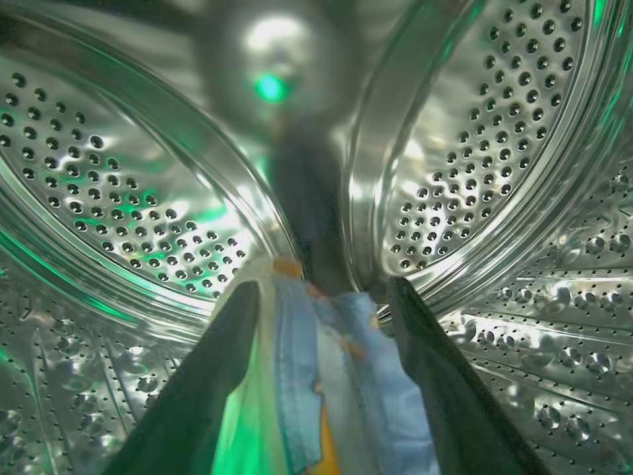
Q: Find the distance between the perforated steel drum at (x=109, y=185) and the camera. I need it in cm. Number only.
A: 28.2
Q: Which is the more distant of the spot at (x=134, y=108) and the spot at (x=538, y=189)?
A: spot at (x=538, y=189)
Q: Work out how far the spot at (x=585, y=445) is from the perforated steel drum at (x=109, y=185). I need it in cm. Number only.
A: 39.7
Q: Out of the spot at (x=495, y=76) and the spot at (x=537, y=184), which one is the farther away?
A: spot at (x=537, y=184)
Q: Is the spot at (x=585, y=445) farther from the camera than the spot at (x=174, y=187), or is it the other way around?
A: spot at (x=174, y=187)
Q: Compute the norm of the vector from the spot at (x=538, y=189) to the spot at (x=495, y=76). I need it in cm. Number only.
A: 11.3
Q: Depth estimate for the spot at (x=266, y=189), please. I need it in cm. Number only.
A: 26.9
